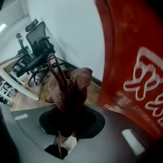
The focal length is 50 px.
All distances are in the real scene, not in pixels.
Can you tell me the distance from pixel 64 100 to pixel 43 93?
2.444 feet

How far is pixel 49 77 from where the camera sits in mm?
771

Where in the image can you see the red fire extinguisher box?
[137,57]

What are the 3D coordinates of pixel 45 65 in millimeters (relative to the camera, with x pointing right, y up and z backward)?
(-571, 260, -609)

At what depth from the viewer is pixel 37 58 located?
379 millimetres

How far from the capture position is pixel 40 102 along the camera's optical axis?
1.596 ft

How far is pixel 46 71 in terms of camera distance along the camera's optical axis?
0.716m

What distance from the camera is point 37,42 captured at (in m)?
0.481

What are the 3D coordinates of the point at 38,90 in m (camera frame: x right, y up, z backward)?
(-0.738, -0.163, -0.628)

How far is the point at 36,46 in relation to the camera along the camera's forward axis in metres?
0.509

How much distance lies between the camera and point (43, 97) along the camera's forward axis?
53.4 centimetres

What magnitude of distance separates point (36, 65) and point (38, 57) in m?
0.103

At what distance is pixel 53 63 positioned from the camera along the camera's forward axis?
869mm
